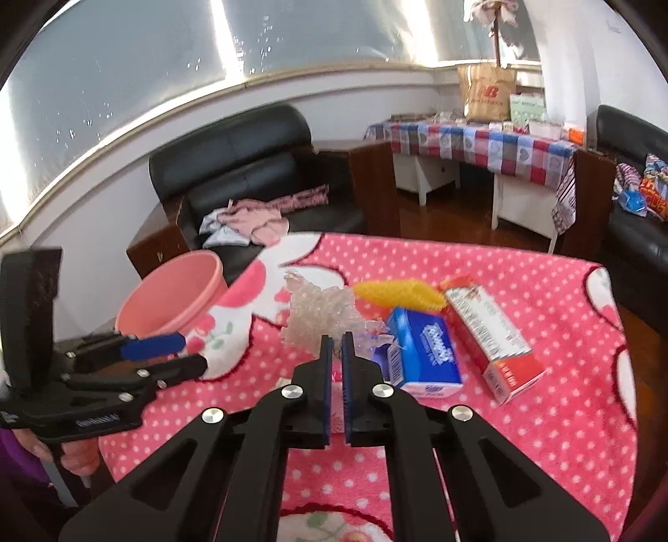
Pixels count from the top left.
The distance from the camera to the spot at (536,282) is 23cm.
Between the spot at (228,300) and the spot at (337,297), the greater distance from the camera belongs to the spot at (228,300).
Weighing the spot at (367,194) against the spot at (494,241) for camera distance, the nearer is the spot at (367,194).
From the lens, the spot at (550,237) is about 90cm away.
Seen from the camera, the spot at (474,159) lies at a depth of 104cm.
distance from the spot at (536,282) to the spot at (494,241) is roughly 108cm
